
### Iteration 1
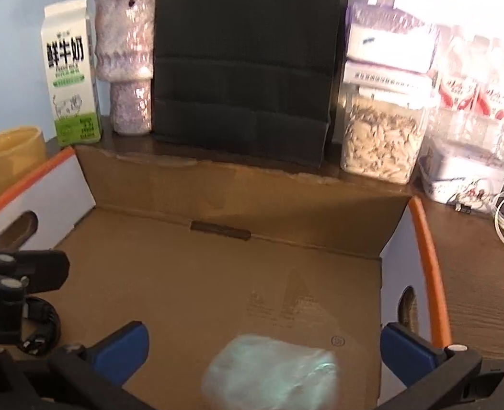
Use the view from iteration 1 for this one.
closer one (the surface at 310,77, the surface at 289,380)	the surface at 289,380
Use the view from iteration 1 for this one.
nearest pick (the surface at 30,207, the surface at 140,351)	the surface at 140,351

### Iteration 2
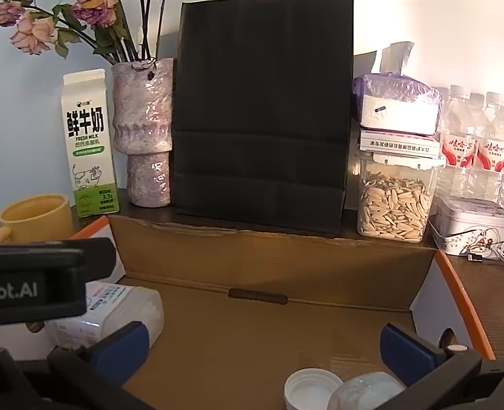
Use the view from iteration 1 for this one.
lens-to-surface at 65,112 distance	490 millimetres
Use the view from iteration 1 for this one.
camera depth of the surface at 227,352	220 millimetres
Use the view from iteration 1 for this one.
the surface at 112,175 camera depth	333 millimetres
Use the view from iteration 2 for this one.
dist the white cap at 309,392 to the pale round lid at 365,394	56 millimetres
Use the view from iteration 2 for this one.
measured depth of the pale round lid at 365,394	155 millimetres
